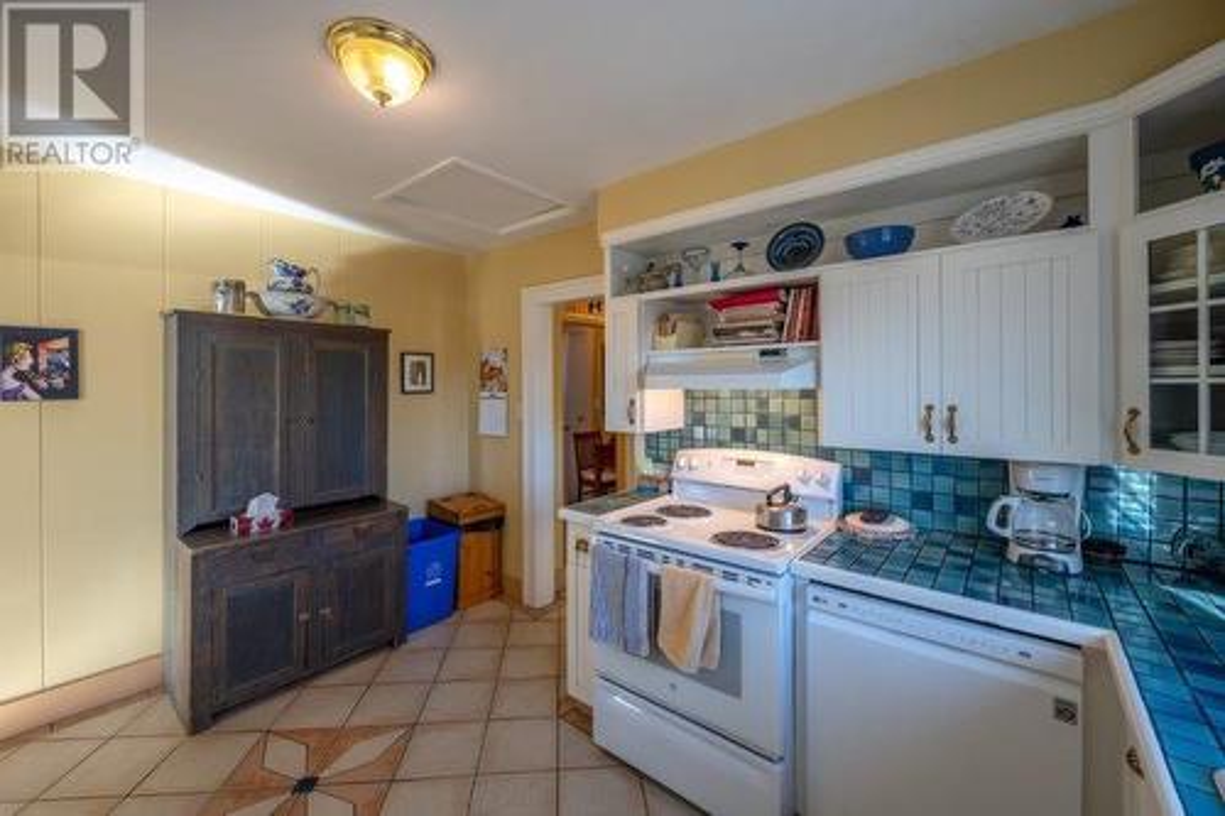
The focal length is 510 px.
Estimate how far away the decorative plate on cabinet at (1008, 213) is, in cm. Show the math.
Edges: (952, 225), (1053, 205)
Physical size: about 34.3 cm
Apparent size = sqrt((1053 - 952)^2 + (225 - 205)^2) = 103 px
Depth = focal length * physical size / apparent size = 510 * 34.3 / 103 = 169.8 cm
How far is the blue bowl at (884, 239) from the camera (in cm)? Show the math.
Edges: (844, 246), (916, 235)
Physical size: about 26.5 cm
Apparent size = sqrt((916 - 844)^2 + (246 - 235)^2) = 73 px
Depth = focal length * physical size / apparent size = 510 * 26.5 / 73 = 185.1 cm
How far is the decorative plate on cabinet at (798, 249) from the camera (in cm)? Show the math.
Edges: (766, 246), (825, 246)
Physical size: about 24.8 cm
Apparent size = 825 - 766 = 59 px
Depth = focal length * physical size / apparent size = 510 * 24.8 / 59 = 214.4 cm
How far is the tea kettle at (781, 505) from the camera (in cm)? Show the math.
Edges: (757, 509), (806, 509)
Physical size: about 19.1 cm
Apparent size = 806 - 757 = 49 px
Depth = focal length * physical size / apparent size = 510 * 19.1 / 49 = 198.8 cm
